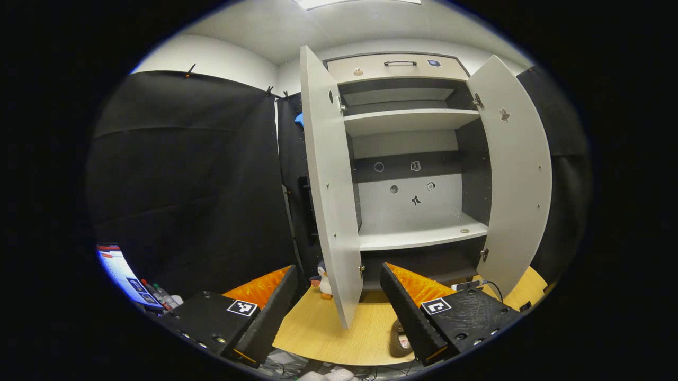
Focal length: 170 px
the surface at x=459, y=111-the surface at x=433, y=196 closer to camera: The surface at x=459, y=111
Euclidean the surface at x=459, y=111–the surface at x=433, y=196: 37.1 cm
depth at the surface at x=413, y=225: 56.9 cm
camera-to-surface at x=311, y=305 distance: 45.6 cm
